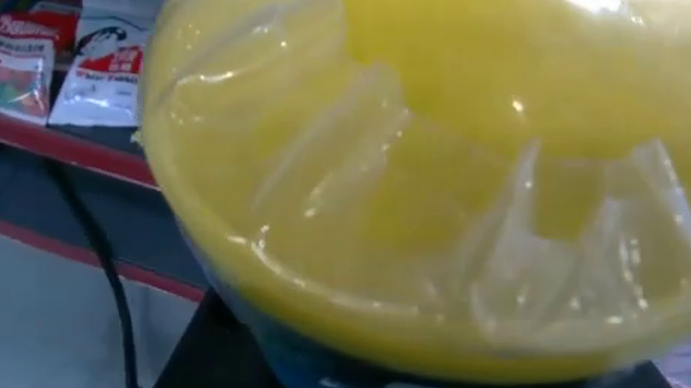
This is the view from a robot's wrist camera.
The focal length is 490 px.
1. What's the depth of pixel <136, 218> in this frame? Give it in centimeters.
~106.7 cm
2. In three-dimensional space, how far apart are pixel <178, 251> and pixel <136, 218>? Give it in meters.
~0.128 m
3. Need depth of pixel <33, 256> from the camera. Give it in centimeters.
~107.9 cm
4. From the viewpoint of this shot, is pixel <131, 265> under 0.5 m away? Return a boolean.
false
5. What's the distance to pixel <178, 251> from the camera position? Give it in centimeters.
~103.1 cm
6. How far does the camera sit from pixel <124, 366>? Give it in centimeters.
~98.9 cm
